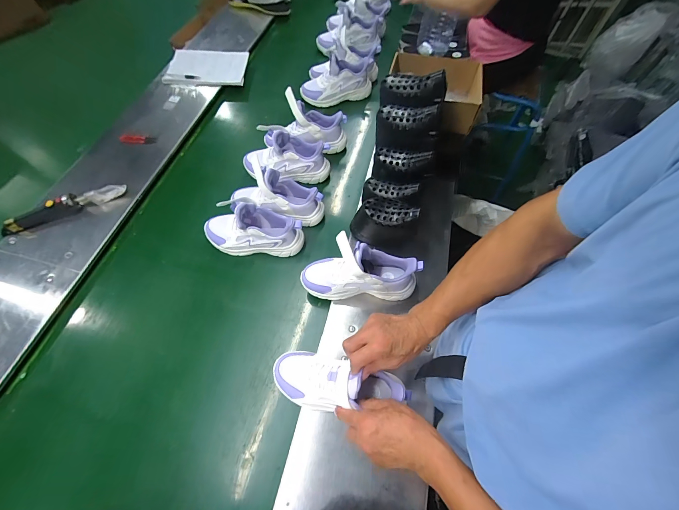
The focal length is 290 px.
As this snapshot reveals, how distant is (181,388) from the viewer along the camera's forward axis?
1.845ft

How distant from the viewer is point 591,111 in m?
1.420

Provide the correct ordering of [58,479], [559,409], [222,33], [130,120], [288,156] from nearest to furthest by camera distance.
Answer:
[559,409], [58,479], [288,156], [130,120], [222,33]

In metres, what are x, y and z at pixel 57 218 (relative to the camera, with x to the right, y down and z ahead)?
(-0.706, -0.090, 0.717)

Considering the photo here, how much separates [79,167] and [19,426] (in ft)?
2.173

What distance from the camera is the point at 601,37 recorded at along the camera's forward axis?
1.499m

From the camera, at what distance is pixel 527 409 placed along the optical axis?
0.253 meters

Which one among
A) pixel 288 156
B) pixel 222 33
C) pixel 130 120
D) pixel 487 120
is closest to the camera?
pixel 288 156

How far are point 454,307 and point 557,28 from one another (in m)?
2.527

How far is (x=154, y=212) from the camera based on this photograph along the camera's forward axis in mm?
764

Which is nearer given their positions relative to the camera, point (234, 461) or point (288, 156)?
point (234, 461)

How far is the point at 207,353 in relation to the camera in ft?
1.958

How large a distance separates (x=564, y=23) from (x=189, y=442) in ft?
9.585

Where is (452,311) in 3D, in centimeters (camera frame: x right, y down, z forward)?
(16.4, 8.2, 41.6)

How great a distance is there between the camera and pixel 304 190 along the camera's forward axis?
0.714 meters

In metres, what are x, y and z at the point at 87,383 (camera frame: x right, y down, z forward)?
(-0.494, 0.251, 0.562)

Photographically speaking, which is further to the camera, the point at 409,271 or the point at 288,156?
the point at 288,156

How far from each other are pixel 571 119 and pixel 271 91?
5.190 ft

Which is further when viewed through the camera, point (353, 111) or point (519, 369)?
point (353, 111)

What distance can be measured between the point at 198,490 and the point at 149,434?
134 mm

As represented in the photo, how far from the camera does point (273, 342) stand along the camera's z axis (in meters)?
0.608

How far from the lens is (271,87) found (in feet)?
3.384

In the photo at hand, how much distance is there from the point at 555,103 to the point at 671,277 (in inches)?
81.97
